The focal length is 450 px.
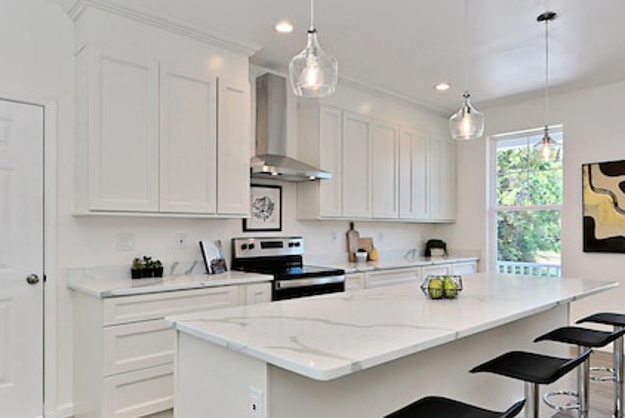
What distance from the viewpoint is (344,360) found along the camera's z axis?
125cm

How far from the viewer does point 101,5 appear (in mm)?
3106

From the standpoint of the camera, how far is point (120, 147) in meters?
3.14

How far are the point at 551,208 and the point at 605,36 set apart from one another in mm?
2133

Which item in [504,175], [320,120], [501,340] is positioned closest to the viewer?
[501,340]

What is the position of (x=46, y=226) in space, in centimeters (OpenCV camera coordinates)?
(-176, 12, 313)

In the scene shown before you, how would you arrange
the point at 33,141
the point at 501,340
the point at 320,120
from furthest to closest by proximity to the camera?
the point at 320,120 → the point at 33,141 → the point at 501,340

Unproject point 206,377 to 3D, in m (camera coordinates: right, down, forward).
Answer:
(-0.39, 0.62, 1.66)

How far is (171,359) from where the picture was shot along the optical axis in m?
2.96

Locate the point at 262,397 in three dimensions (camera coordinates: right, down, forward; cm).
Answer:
(-15, 59, 139)

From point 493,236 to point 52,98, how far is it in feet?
16.0

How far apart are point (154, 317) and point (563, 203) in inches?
174

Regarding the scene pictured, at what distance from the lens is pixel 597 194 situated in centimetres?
470

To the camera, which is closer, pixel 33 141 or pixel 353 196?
pixel 33 141

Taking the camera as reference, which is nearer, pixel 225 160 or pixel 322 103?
pixel 225 160

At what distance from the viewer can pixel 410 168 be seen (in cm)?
536

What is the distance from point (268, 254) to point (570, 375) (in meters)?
2.64

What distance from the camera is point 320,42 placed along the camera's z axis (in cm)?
373

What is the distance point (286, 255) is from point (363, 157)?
1365 mm

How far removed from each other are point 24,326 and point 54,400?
0.54m

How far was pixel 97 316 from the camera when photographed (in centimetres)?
278

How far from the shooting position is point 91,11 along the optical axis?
10.2 ft

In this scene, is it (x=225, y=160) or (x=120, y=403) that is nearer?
(x=120, y=403)
